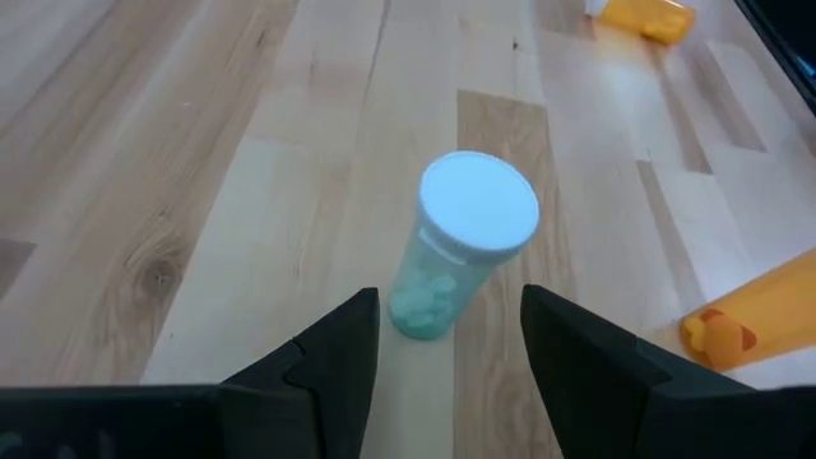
### Please report the left/right offset of the orange bottle at (755,324) from the gripper. (Unit: inches)
3.7 inches right

### If the hand keeps moving straight where it points, how far until the fingertips are level with the orange bottle at (755,324)? (Unit: inches)
around 0.5 inches

### Tell me how the hand must move, in its own frame, to be at the pale green medicine bottle at (477,209). (Unit: inches)
0.1 inches right, 1.2 inches up and 0.6 inches back

### wrist cam says up or down from the gripper's centerline for the orange bottle at (755,324)?
down

